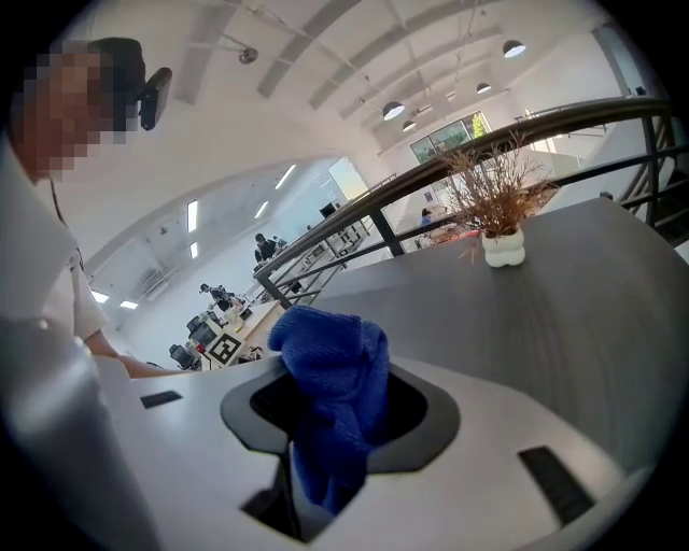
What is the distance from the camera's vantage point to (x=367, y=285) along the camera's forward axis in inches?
24.14

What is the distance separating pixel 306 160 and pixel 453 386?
3.536 m

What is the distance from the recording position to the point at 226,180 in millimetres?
1554

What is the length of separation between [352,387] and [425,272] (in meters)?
0.460

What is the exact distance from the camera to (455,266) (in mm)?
399

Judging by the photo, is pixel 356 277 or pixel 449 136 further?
pixel 449 136

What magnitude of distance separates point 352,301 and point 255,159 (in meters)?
2.408

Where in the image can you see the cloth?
(336,371)

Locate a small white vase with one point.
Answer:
(503, 248)

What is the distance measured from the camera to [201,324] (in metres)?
1.981

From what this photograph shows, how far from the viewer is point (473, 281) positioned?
0.326 m

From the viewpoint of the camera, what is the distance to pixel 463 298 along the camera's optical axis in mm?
310

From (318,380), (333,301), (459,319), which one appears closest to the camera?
(318,380)

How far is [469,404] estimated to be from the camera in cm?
15.6

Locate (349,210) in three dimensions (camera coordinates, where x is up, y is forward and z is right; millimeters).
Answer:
(288, 730, 19)

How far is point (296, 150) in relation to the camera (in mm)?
2405

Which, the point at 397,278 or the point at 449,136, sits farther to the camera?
the point at 449,136

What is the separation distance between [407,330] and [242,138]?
2.857m

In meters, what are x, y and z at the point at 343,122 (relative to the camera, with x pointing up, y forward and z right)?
(4.586, 3.927, -0.038)
